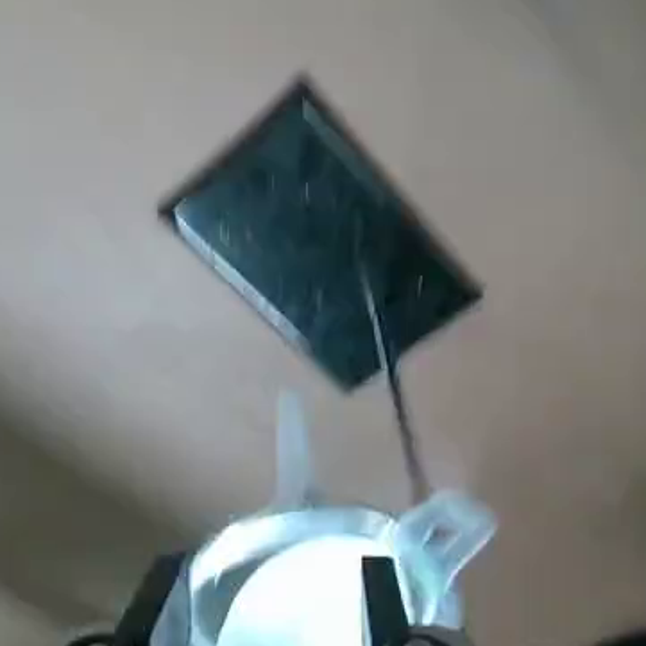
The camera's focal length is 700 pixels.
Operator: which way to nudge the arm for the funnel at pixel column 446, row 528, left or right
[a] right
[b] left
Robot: [a] right
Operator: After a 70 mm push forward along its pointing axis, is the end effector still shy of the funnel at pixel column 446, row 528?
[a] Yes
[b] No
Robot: [b] No
